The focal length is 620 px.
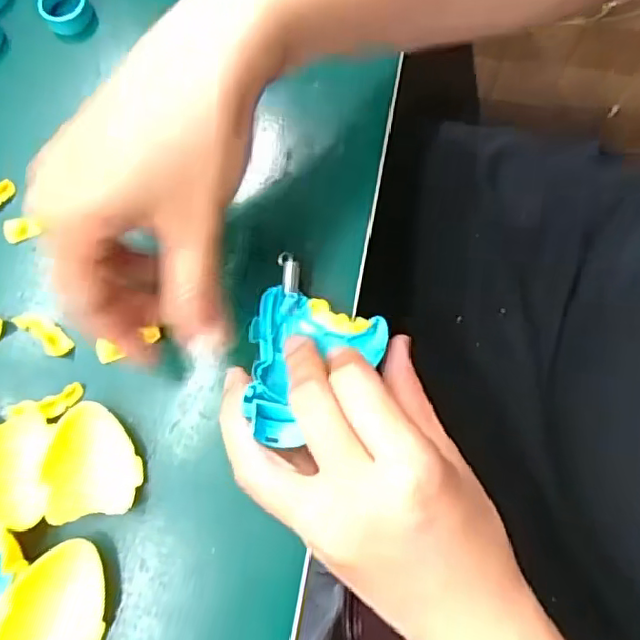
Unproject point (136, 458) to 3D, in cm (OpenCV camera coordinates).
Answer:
(-7.7, 5.8, 26.8)

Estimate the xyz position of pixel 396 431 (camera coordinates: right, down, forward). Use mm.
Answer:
(27, 39, 228)

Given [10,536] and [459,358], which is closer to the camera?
[10,536]

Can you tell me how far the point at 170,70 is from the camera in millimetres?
194

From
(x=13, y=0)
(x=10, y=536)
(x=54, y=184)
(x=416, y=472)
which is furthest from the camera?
(x=13, y=0)

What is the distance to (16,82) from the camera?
322mm

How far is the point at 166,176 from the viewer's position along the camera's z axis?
20.2cm

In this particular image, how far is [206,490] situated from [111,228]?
12.5 centimetres

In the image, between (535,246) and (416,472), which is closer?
(416,472)

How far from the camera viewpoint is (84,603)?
0.831ft

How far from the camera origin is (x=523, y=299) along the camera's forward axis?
379 mm

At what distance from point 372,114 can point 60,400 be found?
0.200 metres

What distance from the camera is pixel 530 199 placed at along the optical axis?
38.8 cm

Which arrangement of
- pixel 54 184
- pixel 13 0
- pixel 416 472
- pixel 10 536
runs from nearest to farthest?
pixel 54 184 < pixel 416 472 < pixel 10 536 < pixel 13 0

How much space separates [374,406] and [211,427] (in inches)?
3.28

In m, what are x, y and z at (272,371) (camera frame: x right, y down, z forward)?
(-0.021, 0.022, 0.273)

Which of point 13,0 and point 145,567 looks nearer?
point 145,567

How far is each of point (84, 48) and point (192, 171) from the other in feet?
0.586

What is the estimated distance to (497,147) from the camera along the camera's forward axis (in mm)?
413

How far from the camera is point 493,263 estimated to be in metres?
0.385

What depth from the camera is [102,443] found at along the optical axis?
0.875 ft

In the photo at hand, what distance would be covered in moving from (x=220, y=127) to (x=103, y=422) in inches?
5.47

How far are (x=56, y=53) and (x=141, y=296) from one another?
0.184 metres
